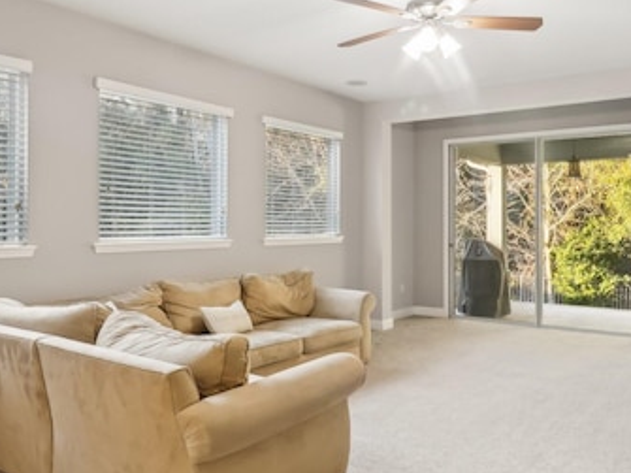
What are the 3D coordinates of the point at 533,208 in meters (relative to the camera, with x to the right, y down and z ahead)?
(2.65, -0.35, 6.82)

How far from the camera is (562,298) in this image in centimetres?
684

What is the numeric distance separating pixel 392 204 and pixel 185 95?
3.12m

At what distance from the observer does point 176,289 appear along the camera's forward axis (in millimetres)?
4292

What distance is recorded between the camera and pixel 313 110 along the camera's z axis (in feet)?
20.0

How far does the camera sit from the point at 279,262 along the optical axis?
225 inches

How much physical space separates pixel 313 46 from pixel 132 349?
3082mm

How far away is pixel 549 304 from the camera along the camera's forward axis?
22.6ft

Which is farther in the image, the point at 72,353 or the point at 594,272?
the point at 594,272

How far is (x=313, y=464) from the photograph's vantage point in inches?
102

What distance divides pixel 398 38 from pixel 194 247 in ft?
7.74

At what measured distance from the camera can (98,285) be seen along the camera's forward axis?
4.20 meters

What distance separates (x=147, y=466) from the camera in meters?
2.21

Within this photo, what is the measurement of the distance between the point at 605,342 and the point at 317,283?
3095 millimetres

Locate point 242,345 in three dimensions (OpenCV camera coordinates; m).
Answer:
(-0.28, 0.42, 2.30)

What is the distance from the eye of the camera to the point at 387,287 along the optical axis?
6.85 m

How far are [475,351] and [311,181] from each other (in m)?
2.41

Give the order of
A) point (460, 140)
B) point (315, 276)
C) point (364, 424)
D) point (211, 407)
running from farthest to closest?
point (460, 140) → point (315, 276) → point (364, 424) → point (211, 407)

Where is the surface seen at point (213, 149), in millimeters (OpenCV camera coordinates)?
(-871, -760, 5083)

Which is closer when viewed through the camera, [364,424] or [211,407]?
[211,407]

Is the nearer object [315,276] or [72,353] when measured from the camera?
[72,353]

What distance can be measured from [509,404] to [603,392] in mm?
835

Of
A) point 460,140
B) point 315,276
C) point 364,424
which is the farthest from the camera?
point 460,140
